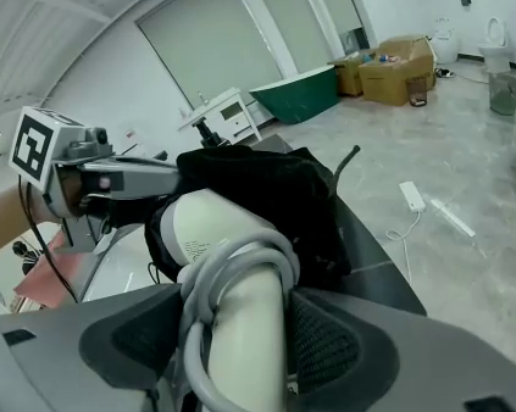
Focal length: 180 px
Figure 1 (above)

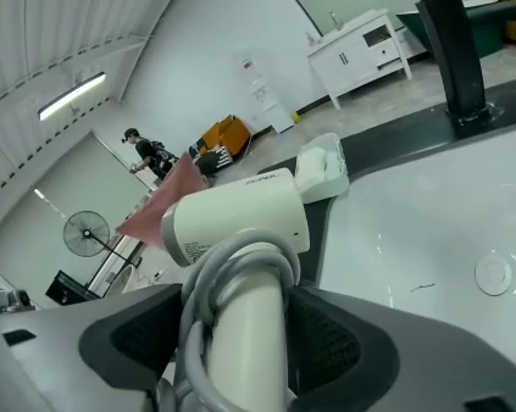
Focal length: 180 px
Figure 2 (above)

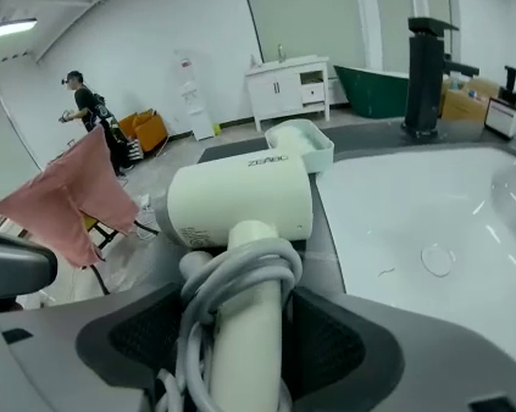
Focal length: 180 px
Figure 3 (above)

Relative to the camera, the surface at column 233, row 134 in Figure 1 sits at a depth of 8.1 feet.
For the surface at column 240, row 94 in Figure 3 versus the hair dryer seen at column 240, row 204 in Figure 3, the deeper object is the surface at column 240, row 94 in Figure 3.
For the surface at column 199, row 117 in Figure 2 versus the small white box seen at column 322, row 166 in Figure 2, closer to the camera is the small white box seen at column 322, row 166 in Figure 2.
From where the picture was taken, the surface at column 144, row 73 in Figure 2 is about 8.9 feet away.
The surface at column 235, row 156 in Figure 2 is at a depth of 10.5 feet.
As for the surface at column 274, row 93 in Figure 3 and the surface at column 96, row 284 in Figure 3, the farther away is the surface at column 274, row 93 in Figure 3.
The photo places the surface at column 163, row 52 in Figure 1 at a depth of 6.7 feet.
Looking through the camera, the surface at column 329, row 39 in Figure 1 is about 7.4 feet away.
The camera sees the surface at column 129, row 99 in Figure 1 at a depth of 7.3 feet.
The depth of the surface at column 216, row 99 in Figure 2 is 9.5 feet.
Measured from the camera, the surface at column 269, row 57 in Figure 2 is 7.1 feet away.
